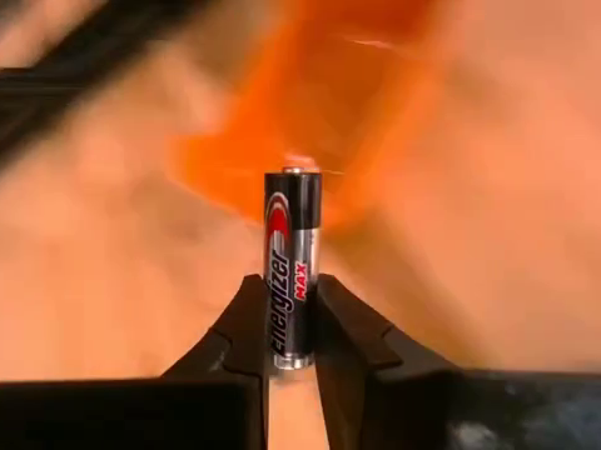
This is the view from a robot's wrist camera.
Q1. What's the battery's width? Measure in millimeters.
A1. ~13 mm

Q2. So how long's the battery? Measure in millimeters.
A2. ~48 mm

